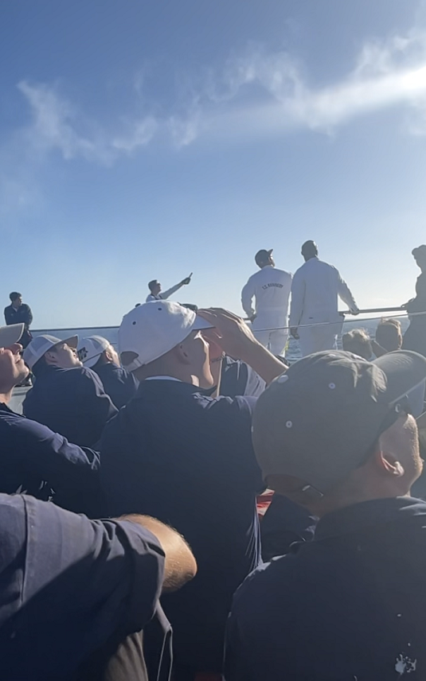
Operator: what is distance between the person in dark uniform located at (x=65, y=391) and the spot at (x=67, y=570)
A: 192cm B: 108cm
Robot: A
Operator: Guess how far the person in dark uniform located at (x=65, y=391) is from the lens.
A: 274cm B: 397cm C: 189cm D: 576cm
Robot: B
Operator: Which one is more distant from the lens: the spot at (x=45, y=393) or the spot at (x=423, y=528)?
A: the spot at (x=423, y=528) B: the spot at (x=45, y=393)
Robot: B
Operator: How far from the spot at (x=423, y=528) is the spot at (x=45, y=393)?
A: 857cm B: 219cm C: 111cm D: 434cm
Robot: B
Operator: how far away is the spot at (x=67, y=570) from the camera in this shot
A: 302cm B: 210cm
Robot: B
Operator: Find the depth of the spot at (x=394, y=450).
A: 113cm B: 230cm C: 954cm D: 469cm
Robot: B
